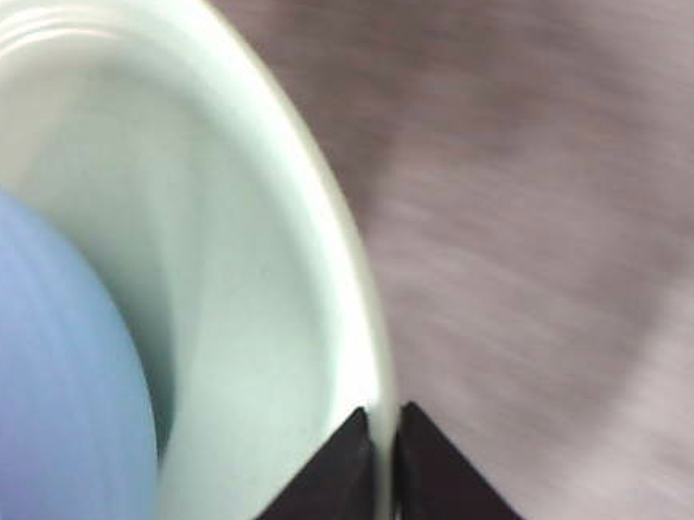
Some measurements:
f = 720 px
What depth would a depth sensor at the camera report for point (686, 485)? 6.7 inches
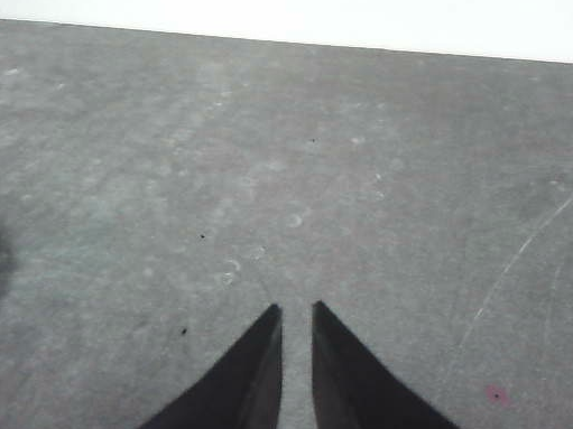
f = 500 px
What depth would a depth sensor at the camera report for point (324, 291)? 11.8 inches
